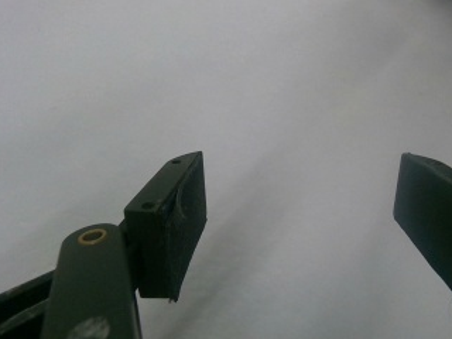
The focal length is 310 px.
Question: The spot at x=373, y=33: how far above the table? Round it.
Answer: 0 centimetres.

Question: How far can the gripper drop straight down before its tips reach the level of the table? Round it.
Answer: 5 centimetres.

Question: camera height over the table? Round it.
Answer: 14 centimetres.

